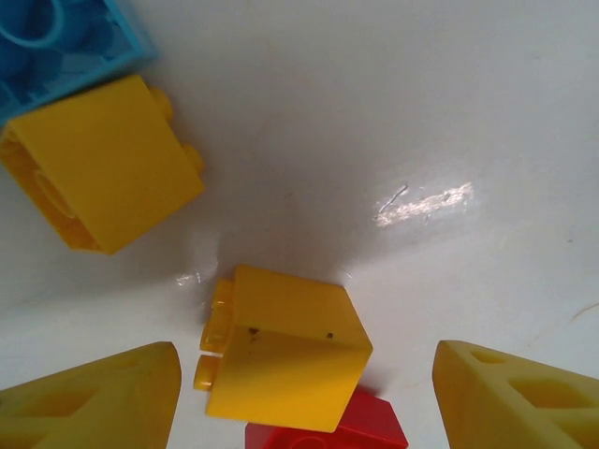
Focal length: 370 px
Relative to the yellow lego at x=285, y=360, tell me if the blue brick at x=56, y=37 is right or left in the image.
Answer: left
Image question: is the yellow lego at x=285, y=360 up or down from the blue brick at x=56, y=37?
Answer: down
